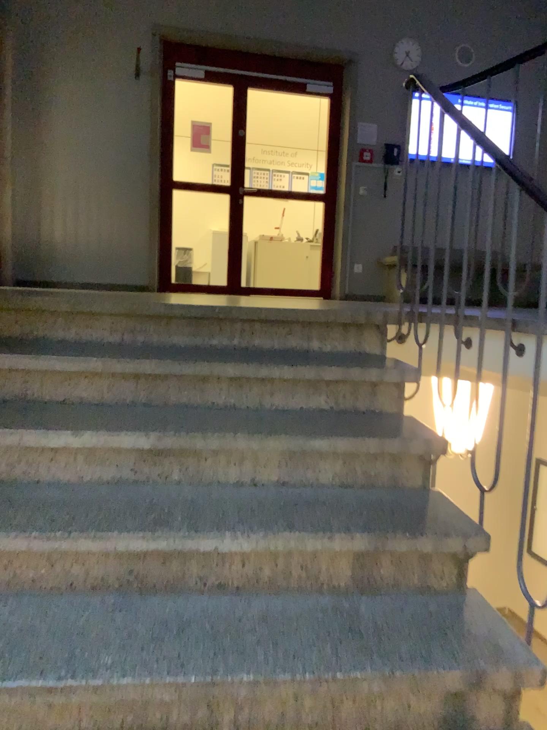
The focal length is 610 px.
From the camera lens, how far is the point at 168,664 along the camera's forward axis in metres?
1.21

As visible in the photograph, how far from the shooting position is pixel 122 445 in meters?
1.72

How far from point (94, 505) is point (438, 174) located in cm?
168

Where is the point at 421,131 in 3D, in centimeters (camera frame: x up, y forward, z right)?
(84, 228, 56)

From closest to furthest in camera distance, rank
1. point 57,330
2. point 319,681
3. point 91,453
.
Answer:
1. point 319,681
2. point 91,453
3. point 57,330

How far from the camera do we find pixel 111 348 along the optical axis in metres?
2.02

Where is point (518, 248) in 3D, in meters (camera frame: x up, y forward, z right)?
(0.39, 2.18, 0.88)

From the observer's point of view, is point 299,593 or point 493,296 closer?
point 299,593

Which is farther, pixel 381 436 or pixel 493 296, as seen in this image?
pixel 493 296

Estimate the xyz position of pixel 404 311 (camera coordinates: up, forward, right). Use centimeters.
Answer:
(18, 235, 51)

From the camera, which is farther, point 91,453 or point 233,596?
point 91,453

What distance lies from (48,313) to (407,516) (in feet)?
4.97

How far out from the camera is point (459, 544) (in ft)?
4.88

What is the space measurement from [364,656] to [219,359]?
1.06 meters

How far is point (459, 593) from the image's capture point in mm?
1537

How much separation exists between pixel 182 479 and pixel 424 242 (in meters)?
1.27

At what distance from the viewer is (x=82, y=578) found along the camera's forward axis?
1463 mm

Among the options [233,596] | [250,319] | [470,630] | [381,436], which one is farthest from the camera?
[250,319]

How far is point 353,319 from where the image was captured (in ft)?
7.64

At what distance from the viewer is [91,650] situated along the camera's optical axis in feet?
4.05

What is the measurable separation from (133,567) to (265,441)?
0.51 metres

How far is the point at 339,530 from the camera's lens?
1.50 metres

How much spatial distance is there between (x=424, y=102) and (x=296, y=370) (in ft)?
3.72
